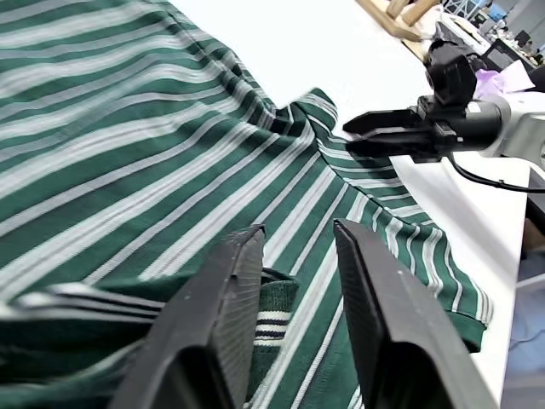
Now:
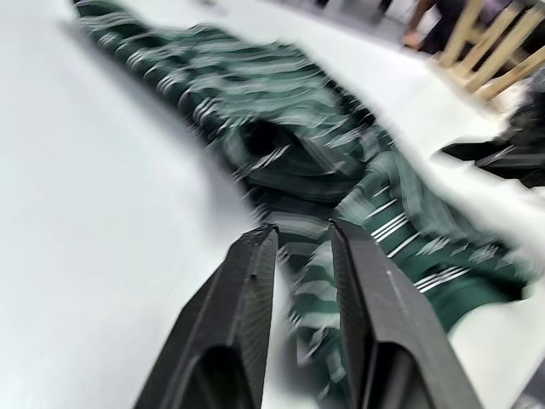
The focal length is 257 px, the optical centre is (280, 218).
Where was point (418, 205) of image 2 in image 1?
hidden
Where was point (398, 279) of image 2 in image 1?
on the gripper
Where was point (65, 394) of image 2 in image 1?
out of view
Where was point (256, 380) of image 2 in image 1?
on the gripper
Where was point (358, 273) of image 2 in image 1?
on the gripper
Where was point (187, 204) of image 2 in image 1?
out of view
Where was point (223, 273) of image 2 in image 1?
on the gripper
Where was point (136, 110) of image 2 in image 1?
out of view
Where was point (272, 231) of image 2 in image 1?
on the gripper
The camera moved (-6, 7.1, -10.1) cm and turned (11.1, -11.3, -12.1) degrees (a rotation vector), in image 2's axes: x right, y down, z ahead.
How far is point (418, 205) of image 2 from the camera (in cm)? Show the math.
Match in image 1: hidden, so can't triangulate
Depth ≈ 25.7 cm
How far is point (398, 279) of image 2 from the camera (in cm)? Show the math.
Match in image 1: it moves with the camera, so can't triangulate
Depth ≈ 6.2 cm
